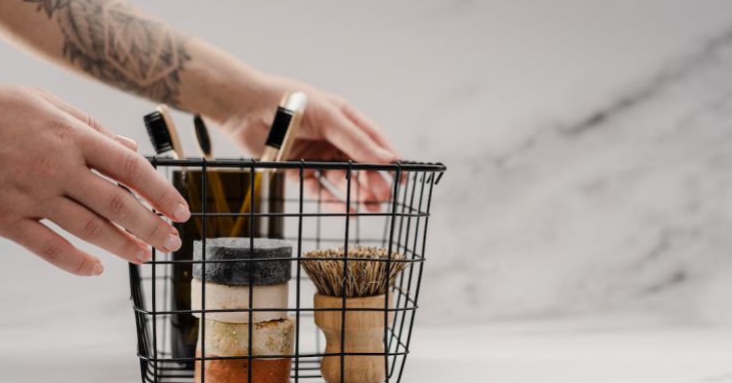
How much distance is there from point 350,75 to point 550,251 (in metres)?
0.36

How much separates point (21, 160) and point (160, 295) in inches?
21.9

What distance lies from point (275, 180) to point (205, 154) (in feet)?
0.27

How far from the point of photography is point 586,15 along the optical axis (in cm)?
112

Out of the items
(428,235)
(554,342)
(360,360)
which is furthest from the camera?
(428,235)

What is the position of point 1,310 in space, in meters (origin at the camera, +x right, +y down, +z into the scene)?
(-0.46, 0.15, 1.02)

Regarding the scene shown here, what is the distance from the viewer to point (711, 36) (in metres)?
1.14

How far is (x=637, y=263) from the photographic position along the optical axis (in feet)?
3.66

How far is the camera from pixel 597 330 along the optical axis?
1.01m

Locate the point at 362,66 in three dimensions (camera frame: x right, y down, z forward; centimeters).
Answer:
(0, -17, 110)

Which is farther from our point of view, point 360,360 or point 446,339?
point 446,339

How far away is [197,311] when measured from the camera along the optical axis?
24.5 inches

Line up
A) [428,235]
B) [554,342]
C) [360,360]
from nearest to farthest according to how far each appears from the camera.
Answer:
[360,360], [554,342], [428,235]

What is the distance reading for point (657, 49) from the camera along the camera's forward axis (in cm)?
113

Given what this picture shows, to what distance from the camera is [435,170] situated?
0.67 meters

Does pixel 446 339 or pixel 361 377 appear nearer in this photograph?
pixel 361 377

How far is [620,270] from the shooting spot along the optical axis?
3.65ft

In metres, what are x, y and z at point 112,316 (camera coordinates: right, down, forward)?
(-0.33, 0.16, 1.04)

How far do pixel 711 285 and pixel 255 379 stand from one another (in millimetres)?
736

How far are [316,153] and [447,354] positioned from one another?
0.91 feet

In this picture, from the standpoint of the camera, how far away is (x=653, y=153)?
1.12 meters

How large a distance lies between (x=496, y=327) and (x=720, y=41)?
517 mm

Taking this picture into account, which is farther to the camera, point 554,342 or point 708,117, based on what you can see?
point 708,117
